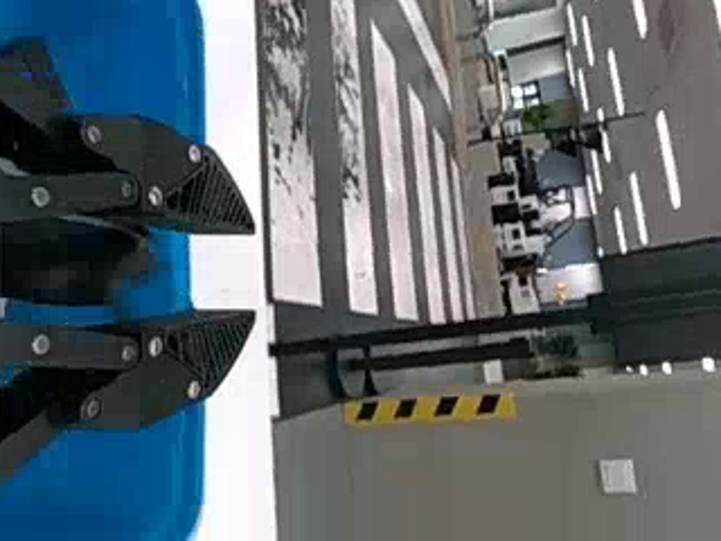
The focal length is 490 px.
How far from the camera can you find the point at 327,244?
7.989ft

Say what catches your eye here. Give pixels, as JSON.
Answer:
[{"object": "blurred dark pouch", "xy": [68, 264]}]

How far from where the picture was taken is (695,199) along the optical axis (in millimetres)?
5036

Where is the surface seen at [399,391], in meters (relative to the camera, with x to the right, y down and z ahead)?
(0.205, 0.615, 2.492)

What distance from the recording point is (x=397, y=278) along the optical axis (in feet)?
11.053

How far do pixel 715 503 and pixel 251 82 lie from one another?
2.157 meters

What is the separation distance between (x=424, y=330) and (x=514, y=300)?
26.060 feet

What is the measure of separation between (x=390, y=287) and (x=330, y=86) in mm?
1280

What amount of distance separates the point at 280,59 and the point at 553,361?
1166.1 centimetres

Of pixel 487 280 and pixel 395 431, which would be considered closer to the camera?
pixel 395 431

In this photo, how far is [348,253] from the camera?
265.3 cm

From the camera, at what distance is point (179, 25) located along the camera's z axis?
30.6 centimetres

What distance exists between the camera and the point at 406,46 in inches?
176.92

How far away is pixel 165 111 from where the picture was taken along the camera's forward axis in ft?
0.971

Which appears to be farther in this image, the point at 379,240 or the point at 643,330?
the point at 379,240

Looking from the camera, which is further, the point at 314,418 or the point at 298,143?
the point at 298,143

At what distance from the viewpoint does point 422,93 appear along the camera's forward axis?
4.840 m

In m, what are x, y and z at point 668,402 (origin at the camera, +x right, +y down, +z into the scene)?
(1.213, 0.522, 1.814)
